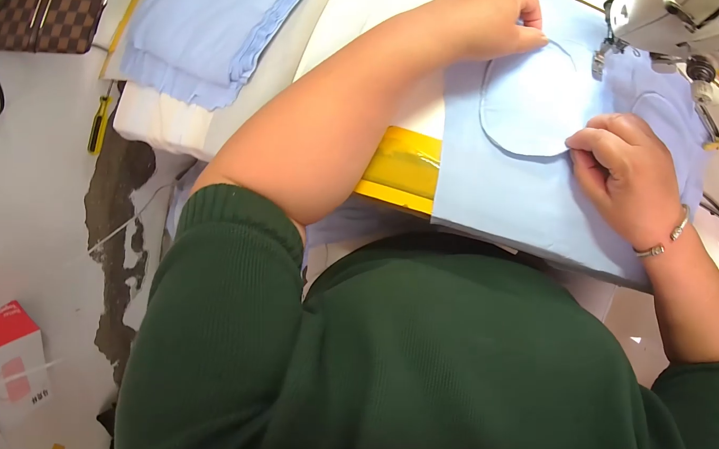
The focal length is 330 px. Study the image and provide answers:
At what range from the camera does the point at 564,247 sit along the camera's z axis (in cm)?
24.3

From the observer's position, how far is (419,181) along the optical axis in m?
0.27

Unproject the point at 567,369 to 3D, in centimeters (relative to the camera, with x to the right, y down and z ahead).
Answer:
(13.2, 9.6, 16.3)

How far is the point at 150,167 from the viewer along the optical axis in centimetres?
59.4

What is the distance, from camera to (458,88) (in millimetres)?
259

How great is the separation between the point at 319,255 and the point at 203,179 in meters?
0.26

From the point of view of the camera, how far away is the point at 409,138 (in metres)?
0.27

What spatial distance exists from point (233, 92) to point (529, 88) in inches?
11.38

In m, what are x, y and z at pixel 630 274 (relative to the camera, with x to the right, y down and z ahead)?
(0.254, 0.048, 0.225)

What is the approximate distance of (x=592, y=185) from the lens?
21.0 cm

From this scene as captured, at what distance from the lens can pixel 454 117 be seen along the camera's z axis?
0.860 ft

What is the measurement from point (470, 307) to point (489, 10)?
8.45 inches

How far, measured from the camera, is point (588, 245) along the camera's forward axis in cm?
23.6

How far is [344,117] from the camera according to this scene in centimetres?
21.0

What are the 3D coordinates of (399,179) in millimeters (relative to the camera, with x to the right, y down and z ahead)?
(33, -39, 273)
